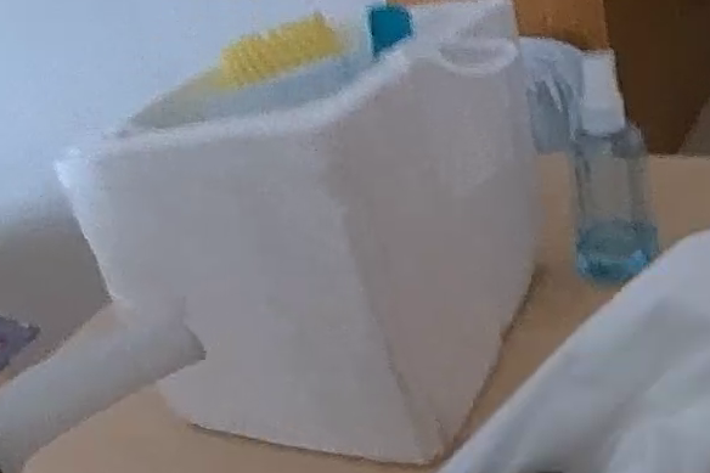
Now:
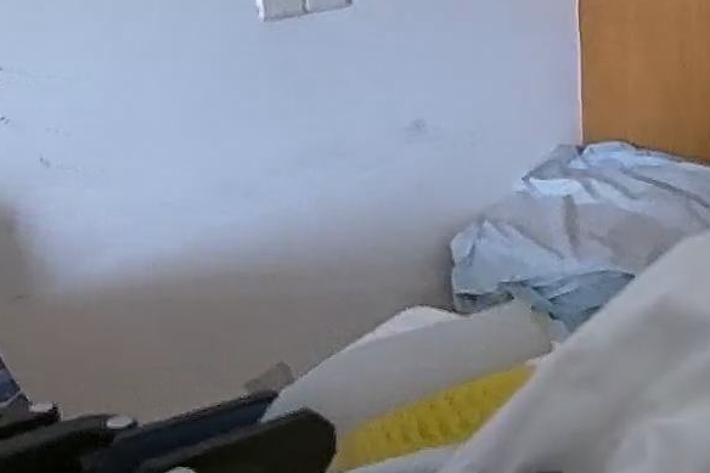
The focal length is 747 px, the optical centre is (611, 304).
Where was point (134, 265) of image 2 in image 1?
[14, 212]
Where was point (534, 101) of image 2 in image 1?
[342, 11]
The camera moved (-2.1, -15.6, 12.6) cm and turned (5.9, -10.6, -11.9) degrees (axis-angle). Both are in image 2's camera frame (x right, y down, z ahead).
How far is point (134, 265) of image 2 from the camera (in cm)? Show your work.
Same point in image 1: (14, 212)
Lens distortion: too large to triangulate
Depth by eye ≈ 90.6 cm
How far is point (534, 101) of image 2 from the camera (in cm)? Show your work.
Same point in image 1: (342, 11)
Lens distortion: too large to triangulate
Depth by eye ≈ 157.7 cm
